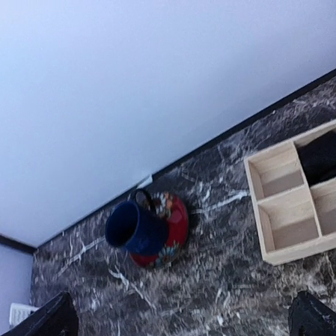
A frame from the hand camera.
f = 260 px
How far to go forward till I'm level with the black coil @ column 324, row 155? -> Close to 9.0 in.
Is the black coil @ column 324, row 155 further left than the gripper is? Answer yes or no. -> no
